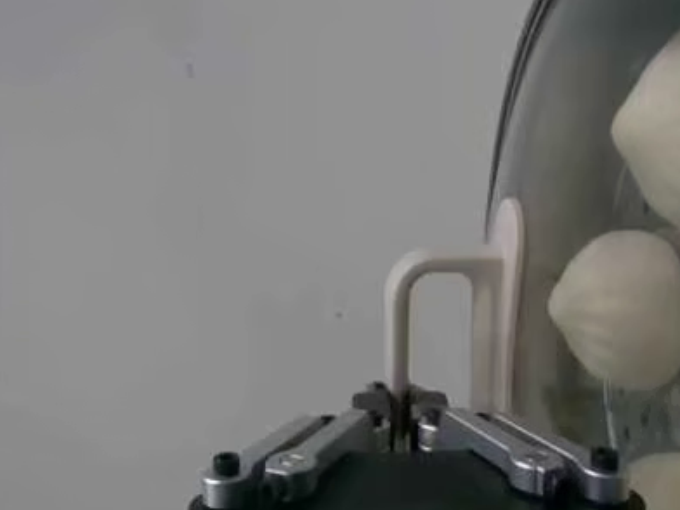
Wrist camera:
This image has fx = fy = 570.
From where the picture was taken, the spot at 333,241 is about 0.531 meters away.
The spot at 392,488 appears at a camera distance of 0.150 meters.
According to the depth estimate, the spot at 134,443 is 0.570 meters from the camera.
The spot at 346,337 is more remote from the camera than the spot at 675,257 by 0.304 meters.
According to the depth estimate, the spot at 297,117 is 0.517 meters from the camera.
